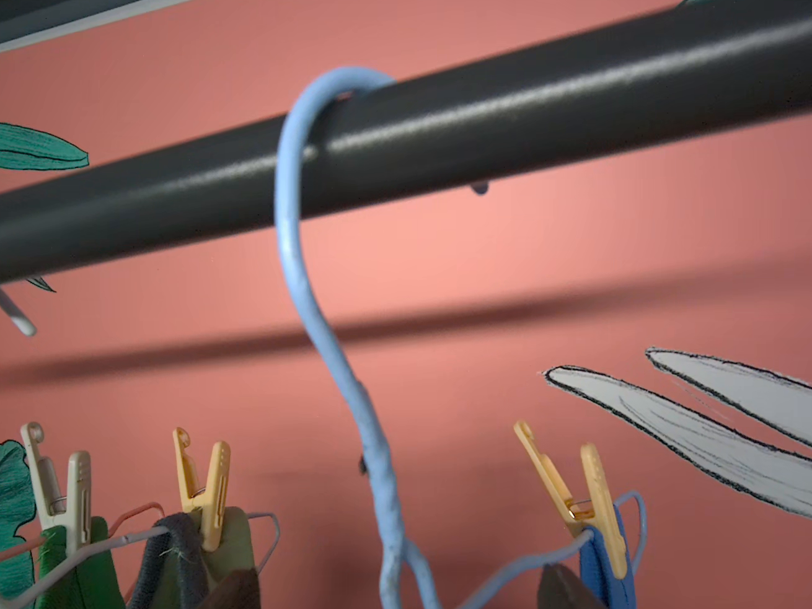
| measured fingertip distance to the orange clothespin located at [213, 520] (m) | 0.140 |
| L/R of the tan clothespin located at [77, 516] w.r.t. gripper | left |
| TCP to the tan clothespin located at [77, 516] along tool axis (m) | 0.102 |
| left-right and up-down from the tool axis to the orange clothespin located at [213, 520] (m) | 0.087 left, then 0.073 down |
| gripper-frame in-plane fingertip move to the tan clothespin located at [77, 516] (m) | 0.175 left, then 0.095 down |
